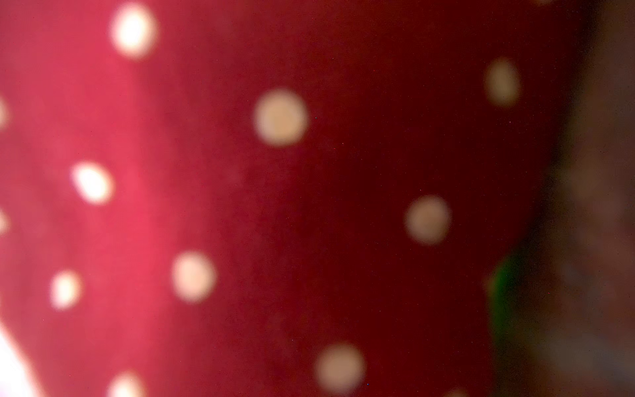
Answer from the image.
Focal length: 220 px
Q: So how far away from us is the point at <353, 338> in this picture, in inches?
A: approx. 2.4 in
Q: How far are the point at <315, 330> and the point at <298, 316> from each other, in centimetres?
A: approx. 0.6 cm
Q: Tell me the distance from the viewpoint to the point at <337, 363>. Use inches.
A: approx. 2.4 in
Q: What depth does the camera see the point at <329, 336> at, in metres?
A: approx. 0.059 m
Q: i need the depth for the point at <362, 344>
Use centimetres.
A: approx. 6.1 cm
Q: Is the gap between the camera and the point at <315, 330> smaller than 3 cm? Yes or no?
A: no
